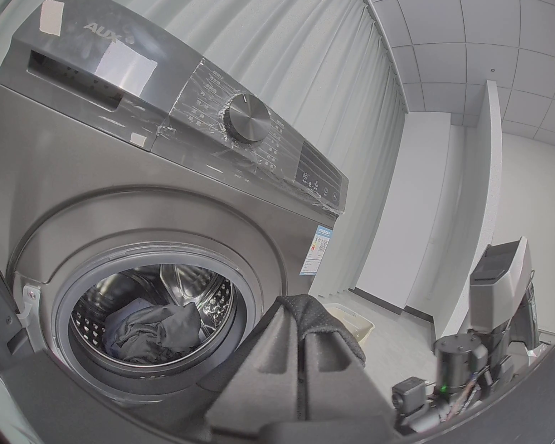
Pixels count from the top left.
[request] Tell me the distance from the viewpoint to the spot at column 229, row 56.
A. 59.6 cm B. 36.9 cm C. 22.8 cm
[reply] A
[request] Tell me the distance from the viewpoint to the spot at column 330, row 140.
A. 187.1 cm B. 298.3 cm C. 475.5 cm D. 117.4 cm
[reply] D
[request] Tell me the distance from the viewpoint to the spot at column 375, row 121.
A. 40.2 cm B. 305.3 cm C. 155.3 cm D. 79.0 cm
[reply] C
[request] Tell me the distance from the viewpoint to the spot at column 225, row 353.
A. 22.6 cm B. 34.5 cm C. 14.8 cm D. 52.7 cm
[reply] B
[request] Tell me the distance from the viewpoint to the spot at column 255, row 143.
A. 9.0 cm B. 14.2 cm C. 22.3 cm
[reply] C
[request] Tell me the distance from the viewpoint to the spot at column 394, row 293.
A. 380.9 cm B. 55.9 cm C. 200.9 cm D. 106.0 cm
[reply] C
